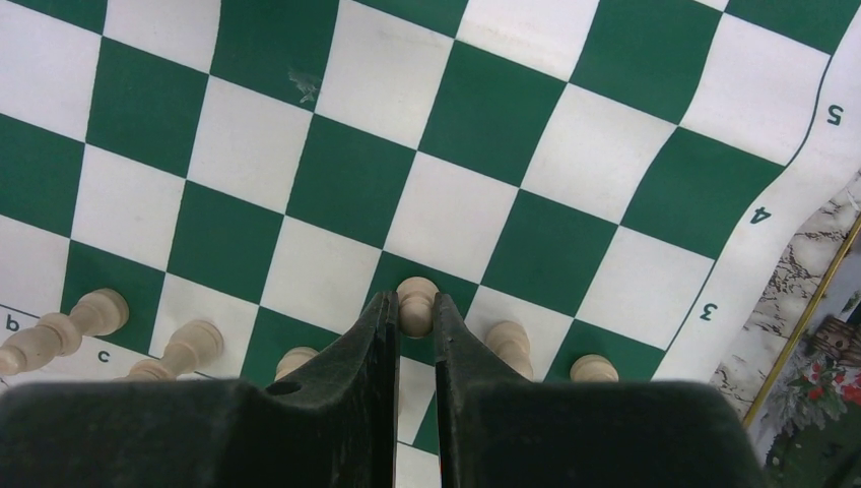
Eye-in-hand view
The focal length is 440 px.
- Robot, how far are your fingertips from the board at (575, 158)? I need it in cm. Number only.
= 7
